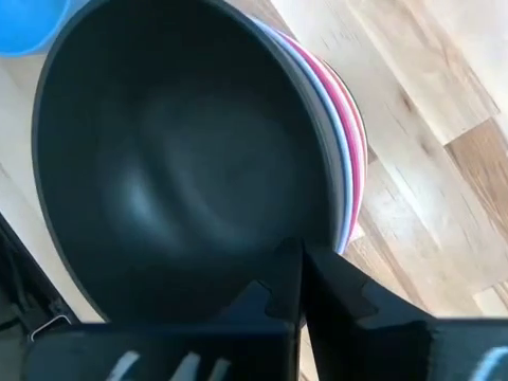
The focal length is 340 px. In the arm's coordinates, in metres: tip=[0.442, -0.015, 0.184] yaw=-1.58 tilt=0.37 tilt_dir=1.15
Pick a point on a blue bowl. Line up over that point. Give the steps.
Blue bowl: pixel (8, 26)
Where the gripper would land: (361, 168)
Gap right in the image ≈ -0.296 m
Gap up in the image ≈ 0.117 m
Image right, in the arm's axes = (cos(yaw), sin(yaw)) = (cos(-1.58), sin(-1.58)) = (-0.009, -1.000)
Image up, in the arm's axes = (-sin(yaw), cos(yaw)) = (1.000, -0.009)
Move = gap right × image right + gap up × image up = -0.296 × (-0.009, -1.000) + 0.117 × (1.000, -0.009) = (0.120, 0.295) m
Target = tip + move = (0.442, -0.015) + (0.120, 0.295) = (0.562, 0.280) m
Length of the move = √(0.120² + 0.295²) = 0.318 m
Lined up before moving (within 0.02 m)? 0.318 ≥ 0.02, so no
